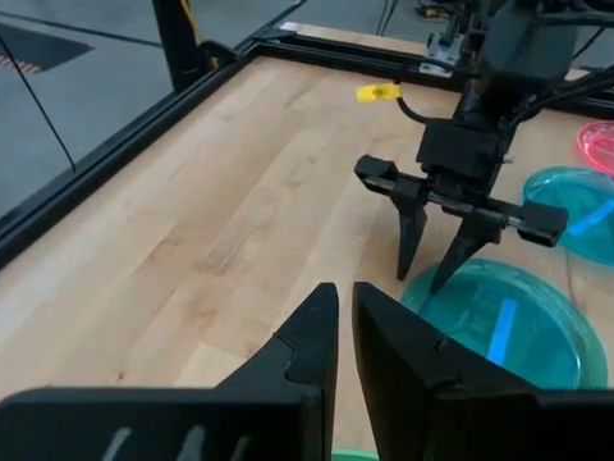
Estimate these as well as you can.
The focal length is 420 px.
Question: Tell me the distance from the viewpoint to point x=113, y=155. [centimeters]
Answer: 47.9 cm

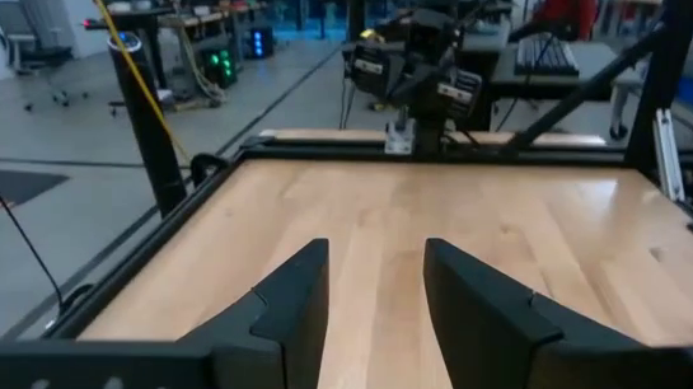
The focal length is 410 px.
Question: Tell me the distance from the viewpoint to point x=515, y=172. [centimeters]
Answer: 74.1 cm

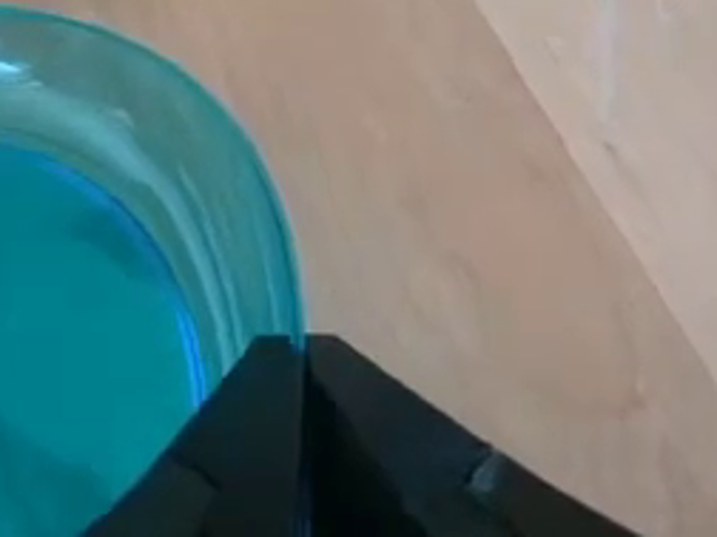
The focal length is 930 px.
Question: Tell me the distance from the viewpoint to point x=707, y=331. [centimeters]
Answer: 13.0 cm

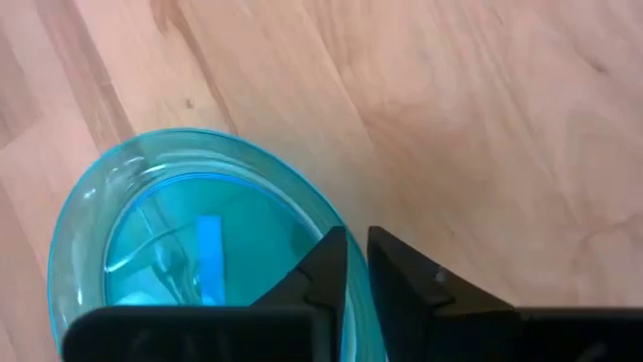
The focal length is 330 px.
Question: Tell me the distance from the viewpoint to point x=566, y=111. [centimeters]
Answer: 9.9 cm

